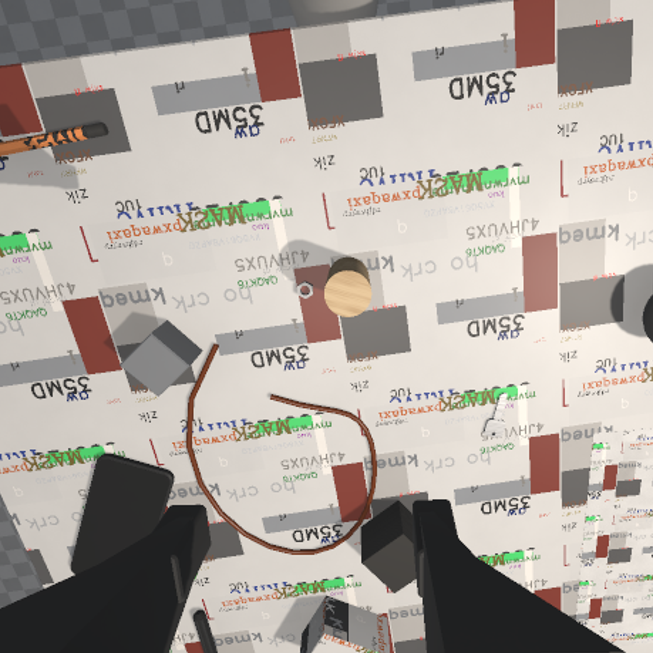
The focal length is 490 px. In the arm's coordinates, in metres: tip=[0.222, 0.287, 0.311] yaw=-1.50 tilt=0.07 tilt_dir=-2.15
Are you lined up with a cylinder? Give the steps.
Cylinder: pixel (347, 288)
Where the gripper would land: (337, 299)
Offset right in the picture ~ 0.009 m
Offset up in the picture ~ 0.008 m
Picture right, in the arm's axes = (cos(yaw), sin(yaw)) = (cos(-1.50), sin(-1.50)) = (0.071, -0.997)
Picture up, in the arm's axes = (-sin(yaw), cos(yaw)) = (0.997, 0.071)
Move = offset right * picture right + offset up * picture up = 0.009 * (0.071, -0.997) + 0.008 * (0.997, 0.071) = (0.009, -0.008) m
Goal = tip + move = (0.222, 0.287) + (0.009, -0.008) = (0.231, 0.279) m
Length of the move = sqrt(0.009**2 + (-0.008)**2) = 0.012 m
Lined up (within 0.02 m)? 0.012 < 0.02, so yes
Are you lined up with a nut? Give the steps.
Nut: pixel (302, 293)
Where the gripper would land: (337, 299)
Offset right in the picture ~ -0.033 m
Offset up in the picture ~ -0.008 m
Picture right, in the arm's axes = (cos(yaw), sin(yaw)) = (cos(-1.50), sin(-1.50)) = (0.071, -0.997)
Picture up, in the arm's axes = (-sin(yaw), cos(yaw)) = (0.997, 0.071)
Move = offset right * picture right + offset up * picture up = -0.033 * (0.071, -0.997) + (-0.008) * (0.997, 0.071) = (-0.010, 0.032) m
Goal = tip + move = (0.222, 0.287) + (-0.010, 0.032) = (0.212, 0.319) m
Length of the move = sqrt((-0.010)**2 + 0.032**2) = 0.034 m
Lined up (within 0.02 m)? 0.034 >= 0.02, so no
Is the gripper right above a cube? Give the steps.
Cube: pixel (161, 357)
Where the gripper would land: (337, 299)
Offset right in the picture ~ -0.146 m
Offset up in the picture ~ -0.049 m
Picture right, in the arm's axes = (cos(yaw), sin(yaw)) = (cos(-1.50), sin(-1.50)) = (0.071, -0.997)
Picture up, in the arm's axes = (-sin(yaw), cos(yaw)) = (0.997, 0.071)
Move = offset right * picture right + offset up * picture up = -0.146 * (0.071, -0.997) + (-0.049) * (0.997, 0.071) = (-0.059, 0.142) m
Goal = tip + move = (0.222, 0.287) + (-0.059, 0.142) = (0.163, 0.429) m
Length of the move = sqrt((-0.059)**2 + 0.142**2) = 0.154 m
Lined up (within 0.02 m)? 0.154 >= 0.02, so no
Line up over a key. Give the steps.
Key: pixel (495, 420)
Where the gripper would land: (337, 299)
Offset right in the picture ~ 0.145 m
Offset up in the picture ~ -0.142 m
Picture right, in the arm's axes = (cos(yaw), sin(yaw)) = (cos(-1.50), sin(-1.50)) = (0.071, -0.997)
Picture up, in the arm's axes = (-sin(yaw), cos(yaw)) = (0.997, 0.071)
Move = offset right * picture right + offset up * picture up = 0.145 * (0.071, -0.997) + (-0.142) * (0.997, 0.071) = (-0.131, -0.155) m
Goal = tip + move = (0.222, 0.287) + (-0.131, -0.155) = (0.091, 0.132) m
Length of the move = sqrt((-0.131)**2 + (-0.155)**2) = 0.203 m
Lined up before the move (within 0.02 m)? 0.203 >= 0.02, so no
